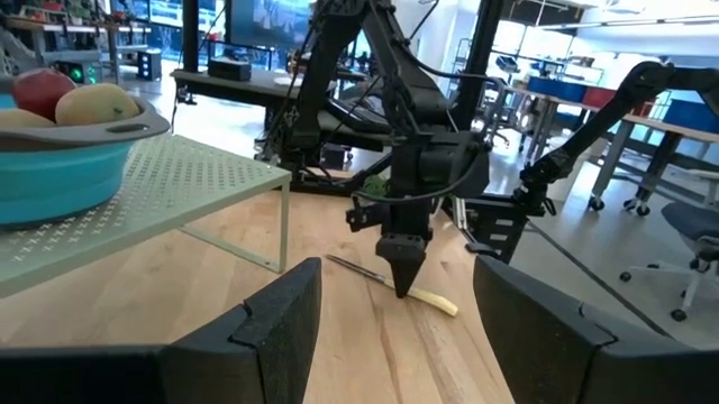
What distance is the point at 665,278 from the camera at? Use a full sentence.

The camera sees the point at 665,278 at a depth of 100.9 inches.

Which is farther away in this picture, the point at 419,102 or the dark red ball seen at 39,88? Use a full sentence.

Between the point at 419,102 and the dark red ball seen at 39,88, the greater distance from the camera belongs to the point at 419,102.

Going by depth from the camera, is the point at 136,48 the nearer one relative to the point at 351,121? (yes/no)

No

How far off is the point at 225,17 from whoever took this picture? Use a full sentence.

Measured from the camera, the point at 225,17 is 41.0 inches away.

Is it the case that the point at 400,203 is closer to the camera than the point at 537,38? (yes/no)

Yes

